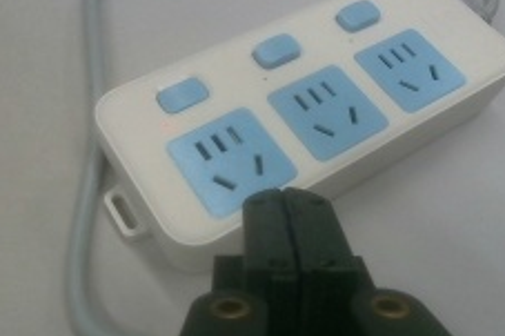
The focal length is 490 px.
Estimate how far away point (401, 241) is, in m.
0.189
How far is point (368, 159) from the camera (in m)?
0.176
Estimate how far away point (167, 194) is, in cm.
15.8
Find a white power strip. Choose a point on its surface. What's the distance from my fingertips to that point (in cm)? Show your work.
Where the fingertips would meet: pixel (277, 223), depth ~ 11.2 cm
White power strip: pixel (303, 103), depth ~ 18.0 cm
Forward = object depth - fingertip depth = 18.0 - 11.2 = 6.8 cm
Right of the fingertips ~ 1.5 cm
Down from the fingertips ~ -4.1 cm
Distance = sqrt(forward**2 + right**2 + down**2) = sqrt(6.8**2 + 1.5**2 + (-4.1)**2) = 8.1 cm
